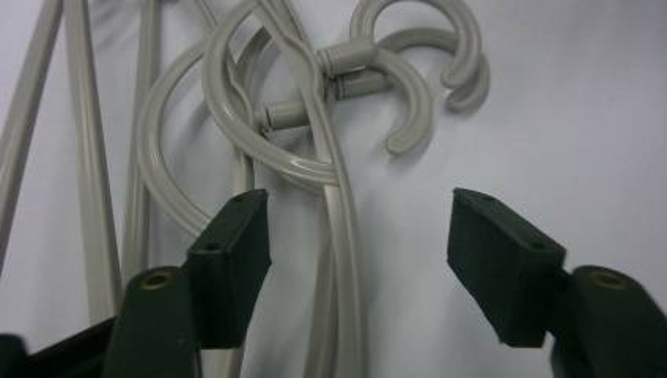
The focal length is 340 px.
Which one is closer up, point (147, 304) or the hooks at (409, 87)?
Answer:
Point (147, 304)
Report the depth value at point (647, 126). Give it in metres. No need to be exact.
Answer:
0.16m
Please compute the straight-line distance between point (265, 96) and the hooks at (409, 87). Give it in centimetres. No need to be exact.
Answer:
8cm
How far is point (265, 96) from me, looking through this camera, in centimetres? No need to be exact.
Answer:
19cm
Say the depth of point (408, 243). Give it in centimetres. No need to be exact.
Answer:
15cm
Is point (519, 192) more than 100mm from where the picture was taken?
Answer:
Yes
